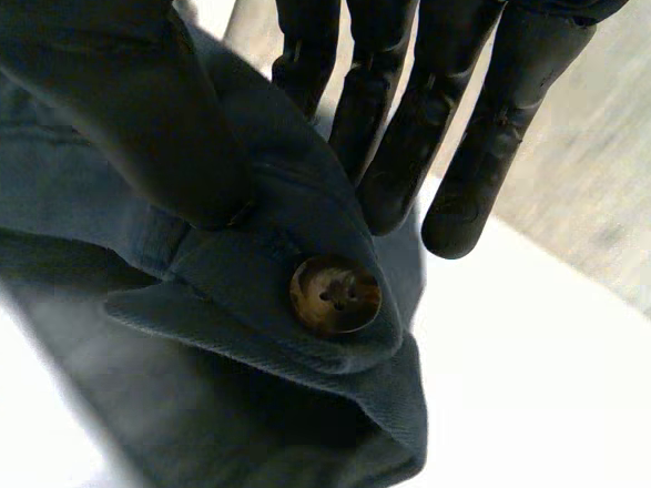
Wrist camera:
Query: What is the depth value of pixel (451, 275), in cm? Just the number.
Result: 37
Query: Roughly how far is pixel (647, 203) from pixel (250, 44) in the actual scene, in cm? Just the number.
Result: 73
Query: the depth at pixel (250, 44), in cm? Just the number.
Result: 87
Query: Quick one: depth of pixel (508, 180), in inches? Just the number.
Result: 25
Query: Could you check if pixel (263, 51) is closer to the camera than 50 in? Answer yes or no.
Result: Yes
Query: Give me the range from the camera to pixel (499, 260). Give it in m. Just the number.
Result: 0.48
